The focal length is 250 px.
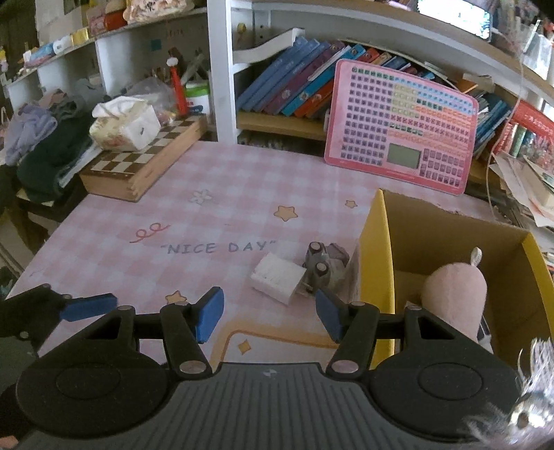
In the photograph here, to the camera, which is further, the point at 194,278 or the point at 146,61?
the point at 146,61

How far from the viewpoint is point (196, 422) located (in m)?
0.04

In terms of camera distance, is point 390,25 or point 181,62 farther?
point 181,62

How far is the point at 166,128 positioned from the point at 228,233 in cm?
30.9

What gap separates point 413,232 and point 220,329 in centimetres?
23.5

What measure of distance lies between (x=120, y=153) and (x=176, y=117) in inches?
6.53

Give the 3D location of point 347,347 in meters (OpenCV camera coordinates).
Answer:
(0.023, 0.033, 0.065)

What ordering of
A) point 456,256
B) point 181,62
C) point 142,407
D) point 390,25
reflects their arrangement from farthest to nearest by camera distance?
point 181,62
point 390,25
point 456,256
point 142,407

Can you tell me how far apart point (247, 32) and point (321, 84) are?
0.26m

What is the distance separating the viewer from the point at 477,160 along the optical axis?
0.46 metres

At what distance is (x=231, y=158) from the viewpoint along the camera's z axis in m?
0.49

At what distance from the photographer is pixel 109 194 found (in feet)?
1.32

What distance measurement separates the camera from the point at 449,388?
39 mm

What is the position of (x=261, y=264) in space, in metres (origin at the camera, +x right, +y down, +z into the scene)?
(-0.006, 0.037, 0.284)

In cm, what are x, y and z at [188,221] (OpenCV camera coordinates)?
(-11.6, -1.3, 36.8)

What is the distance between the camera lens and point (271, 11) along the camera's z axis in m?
0.52

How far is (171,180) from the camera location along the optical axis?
44.1 cm

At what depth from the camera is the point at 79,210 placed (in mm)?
386

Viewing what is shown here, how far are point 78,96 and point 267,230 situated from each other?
0.54 metres

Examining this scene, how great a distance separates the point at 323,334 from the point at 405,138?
1.283 feet

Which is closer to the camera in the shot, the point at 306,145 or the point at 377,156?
the point at 377,156

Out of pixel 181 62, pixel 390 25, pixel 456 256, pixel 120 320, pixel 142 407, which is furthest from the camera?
pixel 181 62

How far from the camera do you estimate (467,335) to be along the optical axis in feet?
0.58
